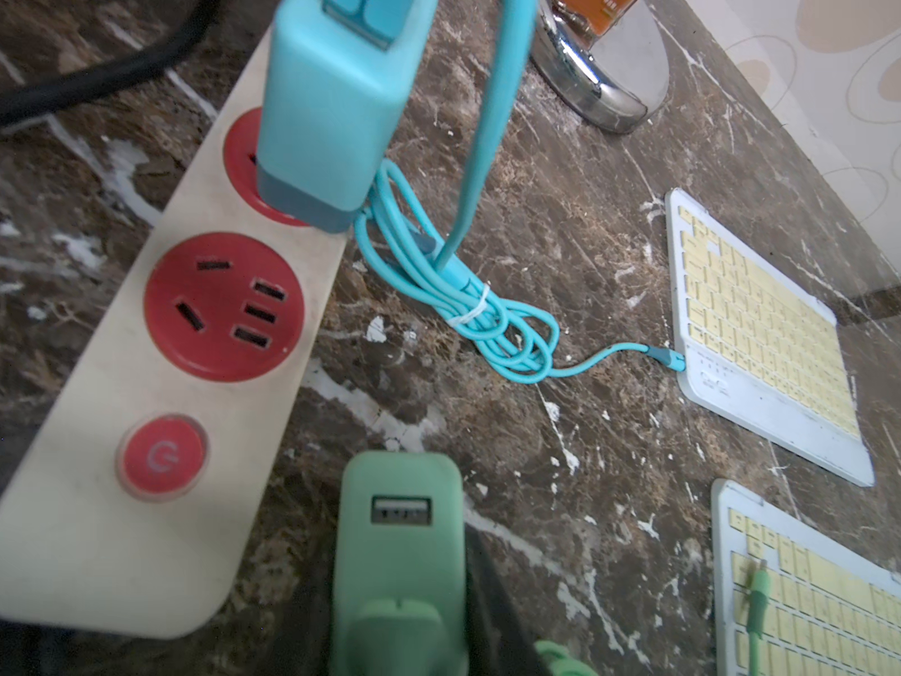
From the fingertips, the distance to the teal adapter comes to nine centimetres.
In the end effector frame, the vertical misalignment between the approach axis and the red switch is three centimetres up.
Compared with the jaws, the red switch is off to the left.
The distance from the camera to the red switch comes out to eight centimetres.
